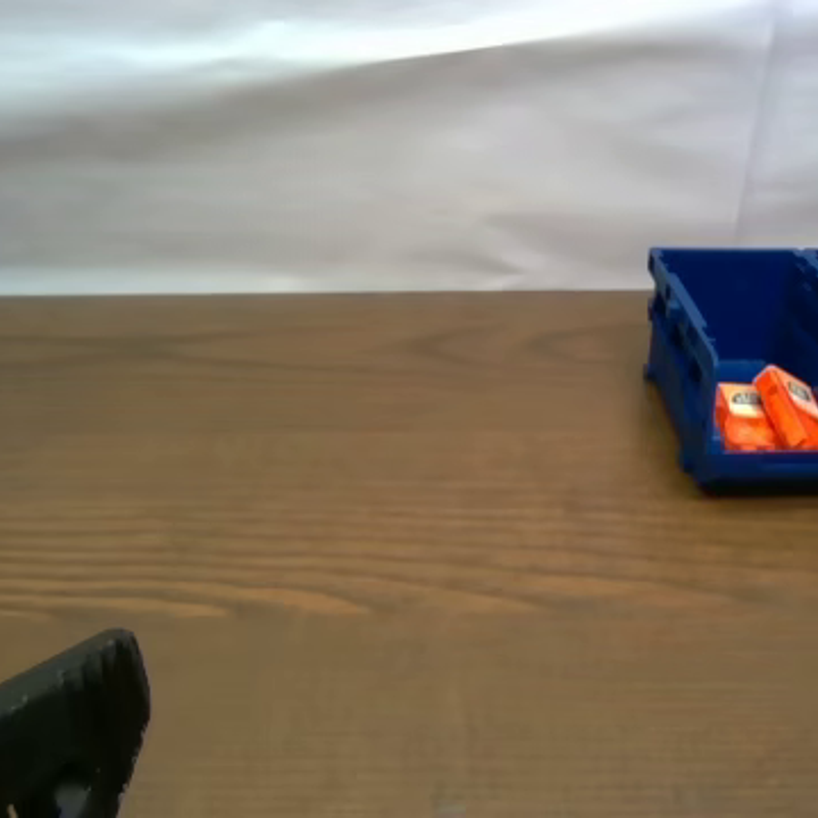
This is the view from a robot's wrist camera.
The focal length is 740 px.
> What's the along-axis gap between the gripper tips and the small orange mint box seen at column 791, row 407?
29.4 cm.
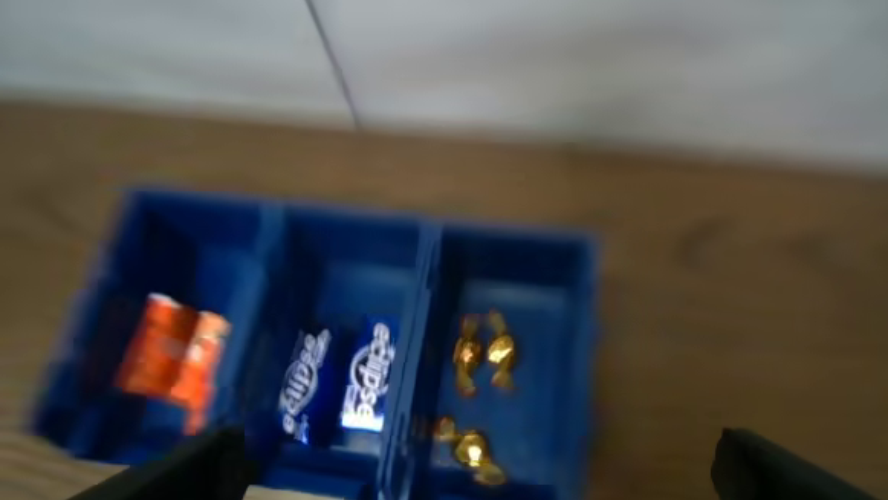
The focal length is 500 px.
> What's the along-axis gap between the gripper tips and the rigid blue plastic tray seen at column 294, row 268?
20.8 cm.
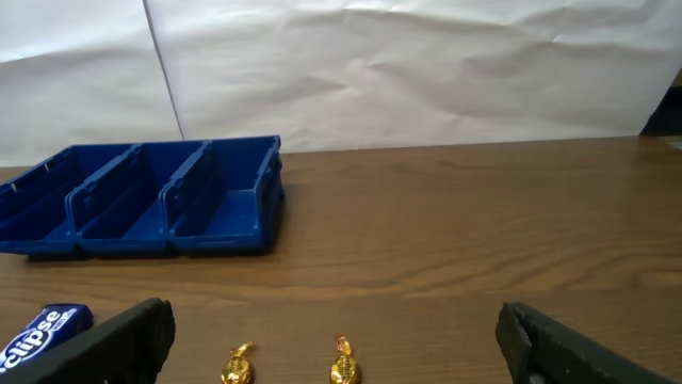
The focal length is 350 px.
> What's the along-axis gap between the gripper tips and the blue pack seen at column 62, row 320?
12.5 cm.
